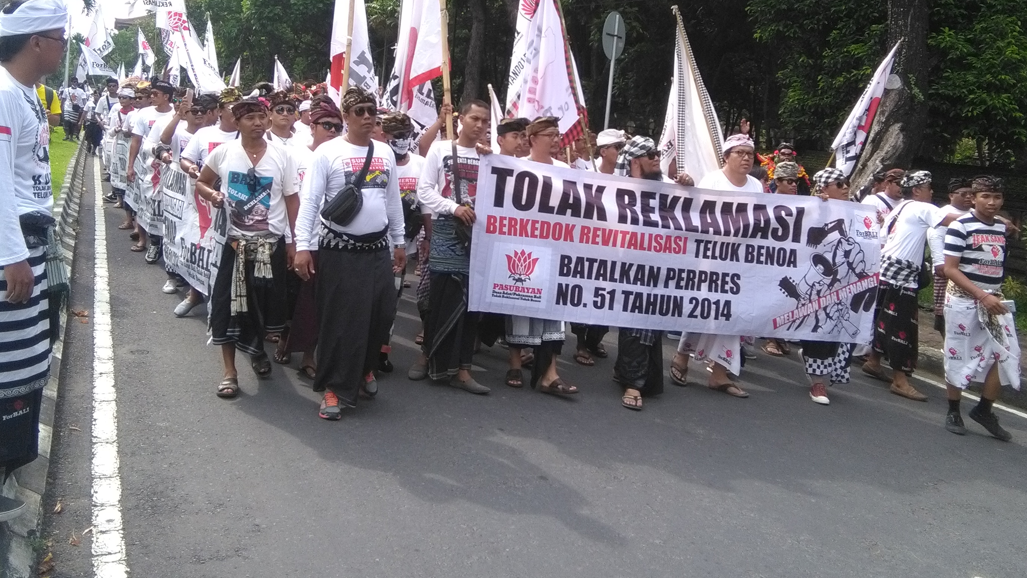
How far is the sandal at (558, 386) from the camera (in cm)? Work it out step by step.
Endpoints: (538, 385), (578, 390)
True span ≈ 25.4 cm
Apparent span = √((578 − 538)² + (390 − 385)²) = 40 px
Focal length ≈ 990 px
Distance from the camera = focal length × true span ÷ apparent span = 990 × 25.4 ÷ 40 = 628.6 cm
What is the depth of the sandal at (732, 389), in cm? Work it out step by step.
Endpoints: (710, 385), (747, 397)
True span ≈ 26.6 cm
Apparent span = √((747 − 710)² + (397 − 385)²) = 39 px
Distance from the camera = focal length × true span ÷ apparent span = 990 × 26.6 ÷ 39 = 675.2 cm
